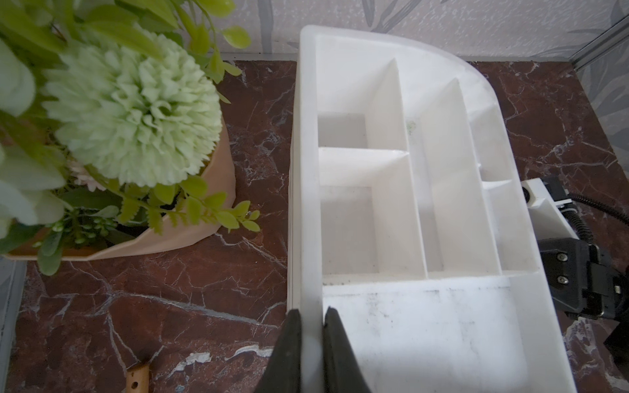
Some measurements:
Operator: Camera distance of the spot at [476, 37], in mm? Digits only.
Robot: 504
Operator: As seen in the photo, which lies farther from the camera: the spot at [540, 374] or the spot at [80, 271]?
Robot: spot at [80, 271]
Operator: Give the depth of the spot at [352, 296] relative to the camera. In mm, please. Digits only.
Robot: 143
